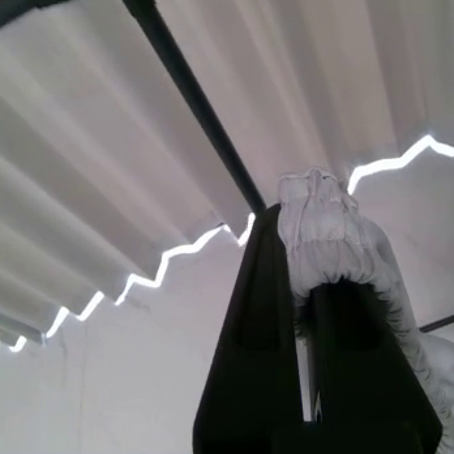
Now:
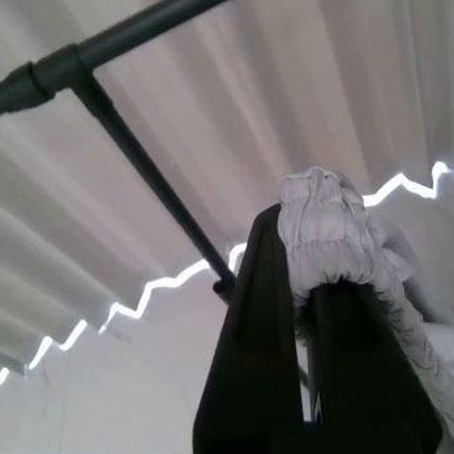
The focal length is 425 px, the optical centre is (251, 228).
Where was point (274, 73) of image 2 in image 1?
[301, 21]
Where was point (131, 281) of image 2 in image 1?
[148, 248]
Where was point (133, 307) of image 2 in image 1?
[151, 276]
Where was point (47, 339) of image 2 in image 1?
[64, 310]
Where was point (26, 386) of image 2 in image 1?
[45, 355]
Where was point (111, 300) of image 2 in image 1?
[128, 270]
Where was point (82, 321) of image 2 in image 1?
[99, 292]
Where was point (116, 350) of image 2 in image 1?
[135, 318]
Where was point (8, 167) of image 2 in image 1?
[22, 125]
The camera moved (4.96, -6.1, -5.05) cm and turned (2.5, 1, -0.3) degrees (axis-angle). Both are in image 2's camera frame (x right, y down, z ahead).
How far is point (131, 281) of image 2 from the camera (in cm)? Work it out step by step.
In image 1: (148, 248)
Lens distortion: small
With the camera's turn undone = (148, 248) rotated by (-2.5, -1, 0.3) degrees = (140, 266)
Shift in y = 266 - 281 = -15 px
Pixels from centre = 266 - 228 = 38 px
Depth = (focal length · move down - pixels from centre · move ahead) / shift = (425 · (-6.1) - 38 · (-5.05)) / (-15) = (-2592.5 - (-191.9)) / (-15) = -2400.6 / (-15) = 160.0 cm
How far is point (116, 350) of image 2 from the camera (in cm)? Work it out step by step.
In image 1: (135, 318)
Lens distortion: small
With the camera's turn undone = (135, 318) rotated by (-2.5, -1, 0.3) degrees = (125, 337)
Shift in y = 337 - 350 = -13 px
Pixels from centre = 337 - 228 = 109 px
Depth = (focal length · move down - pixels from centre · move ahead) / shift = (425 · (-6.1) - 109 · (-5.05)) / (-13) = (-2592.5 - (-550.45)) / (-13) = -2042.05 / (-13) = 157.1 cm
